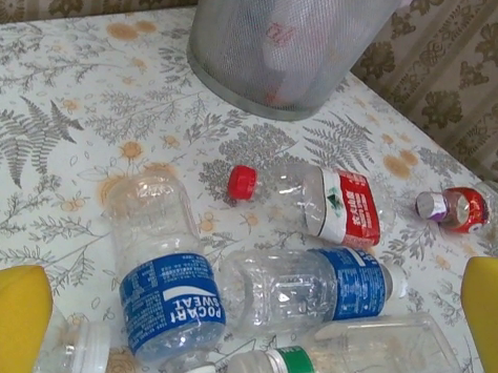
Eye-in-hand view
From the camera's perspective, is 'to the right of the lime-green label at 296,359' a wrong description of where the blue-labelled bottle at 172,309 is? yes
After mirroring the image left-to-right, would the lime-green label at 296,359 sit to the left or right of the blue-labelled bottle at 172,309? left
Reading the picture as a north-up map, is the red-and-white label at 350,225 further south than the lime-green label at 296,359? no
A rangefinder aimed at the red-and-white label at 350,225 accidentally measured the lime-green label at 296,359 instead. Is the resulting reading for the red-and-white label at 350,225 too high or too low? too low
